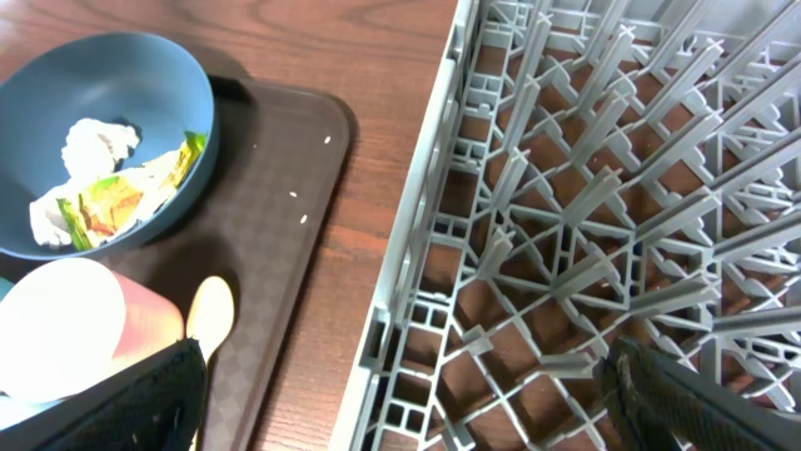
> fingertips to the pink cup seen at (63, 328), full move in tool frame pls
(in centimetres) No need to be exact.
18 cm left, 7 cm down, 10 cm forward
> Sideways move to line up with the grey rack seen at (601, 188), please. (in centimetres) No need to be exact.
12 cm right
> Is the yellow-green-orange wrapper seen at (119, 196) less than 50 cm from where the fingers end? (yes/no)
Yes
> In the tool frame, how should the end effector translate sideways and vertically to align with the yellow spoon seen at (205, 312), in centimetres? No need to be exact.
14 cm left, 11 cm down
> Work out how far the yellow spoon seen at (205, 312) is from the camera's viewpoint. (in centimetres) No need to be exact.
Around 30 cm
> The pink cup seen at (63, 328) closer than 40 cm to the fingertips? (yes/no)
Yes
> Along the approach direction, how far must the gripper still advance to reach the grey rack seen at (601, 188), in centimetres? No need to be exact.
Around 15 cm
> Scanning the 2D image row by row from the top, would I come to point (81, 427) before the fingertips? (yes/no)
No
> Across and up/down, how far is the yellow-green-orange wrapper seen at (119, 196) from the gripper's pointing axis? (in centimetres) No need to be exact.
22 cm left, 4 cm down
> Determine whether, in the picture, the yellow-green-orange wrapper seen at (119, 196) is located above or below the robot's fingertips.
Above
